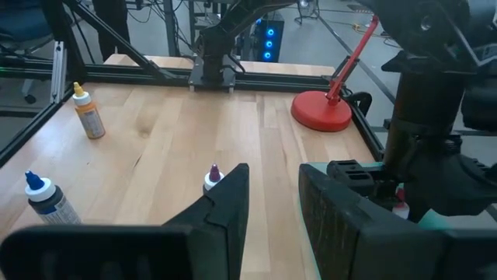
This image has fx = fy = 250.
In gripper coordinates, the offset from the fingertips to the bottle seen at <47, 201> is 26.3 cm left, 12.7 cm down and 17.2 cm forward.
